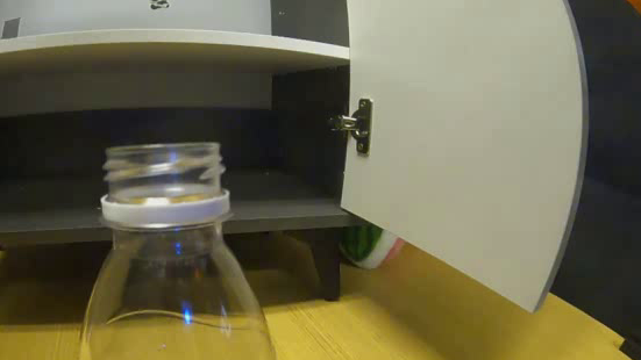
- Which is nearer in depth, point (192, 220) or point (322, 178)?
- point (192, 220)
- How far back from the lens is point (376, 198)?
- approx. 14 inches
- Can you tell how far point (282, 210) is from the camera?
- approx. 15 inches
